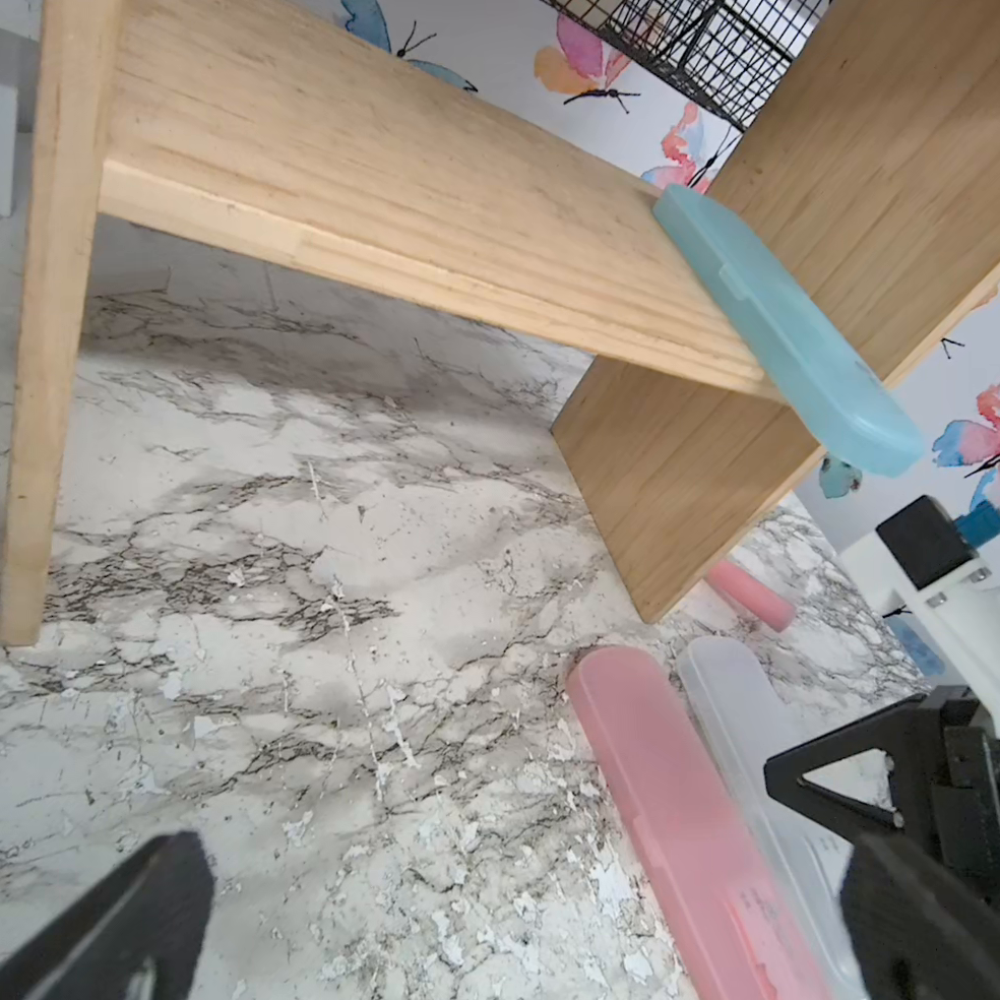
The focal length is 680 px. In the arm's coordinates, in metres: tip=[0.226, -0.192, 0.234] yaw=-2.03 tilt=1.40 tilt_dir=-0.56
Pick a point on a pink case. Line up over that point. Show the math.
Pink case: at (736, 935)
Going straight down, the gripper lands: below the picture
Error right in the picture ≈ 0.244 m
Error up in the picture ≈ 0.102 m
Picture right, in the arm's axes = (cos(yaw), sin(yaw)) = (cos(-2.03), sin(-2.03)) = (-0.443, -0.896)
Picture up, in the arm's axes = (-sin(yaw), cos(yaw)) = (0.896, -0.443)
Move = error right * picture right + error up * picture up = 0.244 * (-0.443, -0.896) + 0.102 * (0.896, -0.443) = (-0.017, -0.264) m
Target = tip + move = (0.226, -0.192) + (-0.017, -0.264) = (0.209, -0.456) m
Length of the move = sqrt((-0.017)^2 + (-0.264)^2) = 0.265 m
Lined up already (within 0.02 m)? 0.265 >= 0.02, so no
